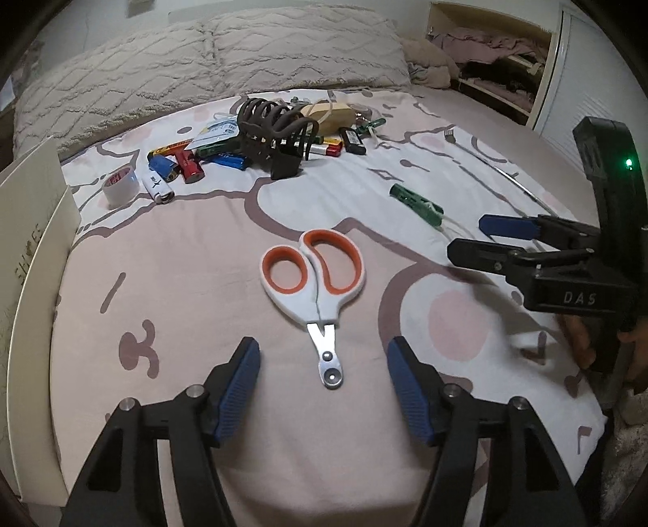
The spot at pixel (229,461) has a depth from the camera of 8 centimetres.
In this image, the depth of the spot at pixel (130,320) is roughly 12 centimetres.
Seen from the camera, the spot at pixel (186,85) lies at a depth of 40 centimetres.
